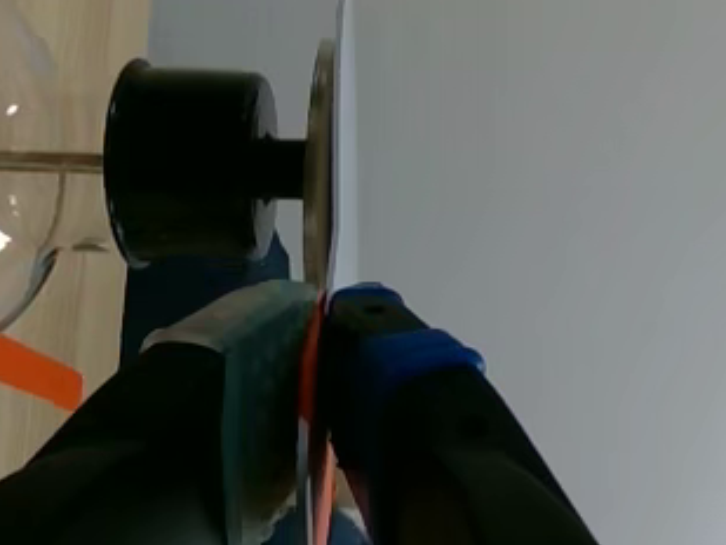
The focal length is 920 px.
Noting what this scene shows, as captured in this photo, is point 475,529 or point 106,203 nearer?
point 475,529

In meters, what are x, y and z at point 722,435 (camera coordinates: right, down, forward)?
(0.458, 0.208, 1.144)

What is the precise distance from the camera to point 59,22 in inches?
18.09

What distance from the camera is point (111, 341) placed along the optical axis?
1.786 feet

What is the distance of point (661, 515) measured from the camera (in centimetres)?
122.2

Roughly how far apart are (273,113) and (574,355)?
962 mm

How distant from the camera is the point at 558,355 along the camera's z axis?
110.0 cm

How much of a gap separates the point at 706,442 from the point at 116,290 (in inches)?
33.88

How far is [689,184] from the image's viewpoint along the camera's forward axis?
3.228ft

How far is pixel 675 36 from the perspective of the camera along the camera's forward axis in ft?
3.002

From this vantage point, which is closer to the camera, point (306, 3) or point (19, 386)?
point (19, 386)

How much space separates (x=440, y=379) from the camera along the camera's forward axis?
0.331 ft

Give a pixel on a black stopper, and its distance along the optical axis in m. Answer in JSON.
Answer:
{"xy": [193, 160], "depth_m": 0.167}

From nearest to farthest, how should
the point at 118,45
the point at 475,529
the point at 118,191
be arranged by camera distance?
the point at 475,529 → the point at 118,191 → the point at 118,45

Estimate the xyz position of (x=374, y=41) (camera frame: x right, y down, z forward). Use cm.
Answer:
(1.2, -23.2, 93.0)

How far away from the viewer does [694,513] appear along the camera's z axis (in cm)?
121.5

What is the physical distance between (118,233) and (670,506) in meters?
1.179

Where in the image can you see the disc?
(341, 116)

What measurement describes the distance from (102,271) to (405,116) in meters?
0.505
